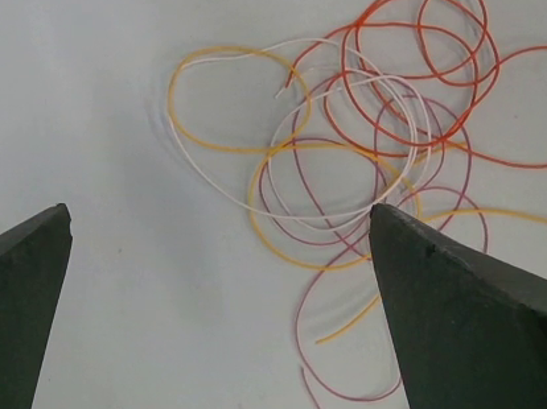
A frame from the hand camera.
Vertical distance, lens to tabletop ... 33.0 centimetres
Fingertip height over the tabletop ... 18.0 centimetres
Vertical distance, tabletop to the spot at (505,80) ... 0.0 centimetres
